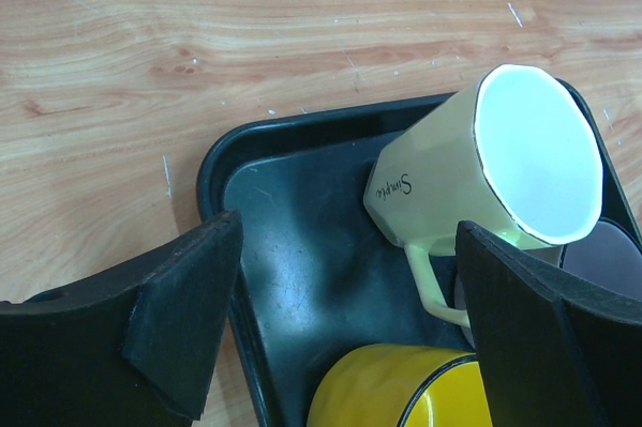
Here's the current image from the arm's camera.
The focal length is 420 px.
Of the black rectangular tray @ (215, 171) and the pale yellow-cream faceted mug @ (450, 182), which would the gripper's fingertips have to travel a shorter distance to reach? The pale yellow-cream faceted mug.
With a reach of 0.04 meters from the fingertips, would the gripper be able to touch the bright yellow mug @ (397, 389) without moving the arm? No.
